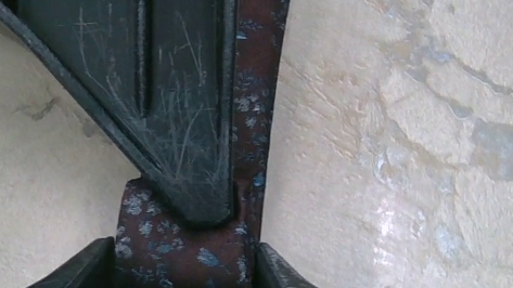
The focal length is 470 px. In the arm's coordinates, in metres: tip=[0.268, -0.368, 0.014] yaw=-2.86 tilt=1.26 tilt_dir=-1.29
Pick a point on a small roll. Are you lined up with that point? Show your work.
Small roll: pixel (184, 278)
Spot straight below the gripper: (182, 254)
Error right in the picture: about 0.002 m
Error up in the picture: about -0.012 m
Picture right, in the arm's axes = (cos(yaw), sin(yaw)) = (cos(-2.86), sin(-2.86)) = (-0.961, -0.278)
Picture up, in the arm's axes = (-sin(yaw), cos(yaw)) = (0.278, -0.961)
Move = error right * picture right + error up * picture up = 0.002 * (-0.961, -0.278) + (-0.012) * (0.278, -0.961) = (-0.005, 0.011) m
New position = tip + move = (0.268, -0.368) + (-0.005, 0.011) = (0.263, -0.357) m
Length of the move = sqrt((-0.005)^2 + 0.011^2) = 0.012 m
Lined up (within 0.02 m)? 0.012 < 0.02, so yes
